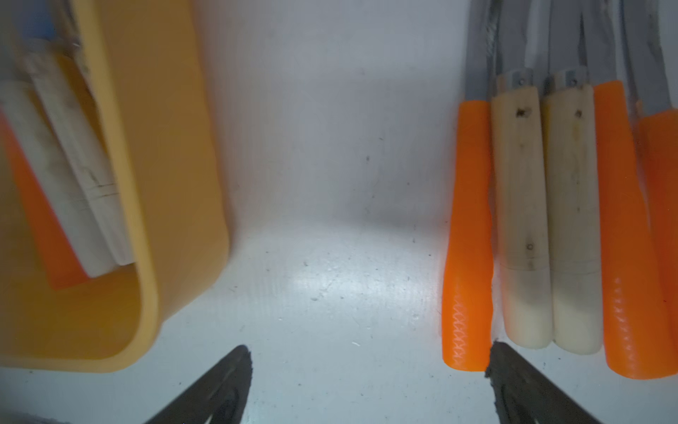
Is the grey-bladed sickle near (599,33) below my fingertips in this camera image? no
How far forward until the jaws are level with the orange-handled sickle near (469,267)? about 4.3 cm
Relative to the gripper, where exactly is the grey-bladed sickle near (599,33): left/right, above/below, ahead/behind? right 11.2 cm; up 11.0 cm; forward 7.3 cm
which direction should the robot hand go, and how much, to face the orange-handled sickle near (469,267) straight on right 6.3 cm; up 0.7 cm
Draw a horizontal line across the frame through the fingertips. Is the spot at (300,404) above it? no
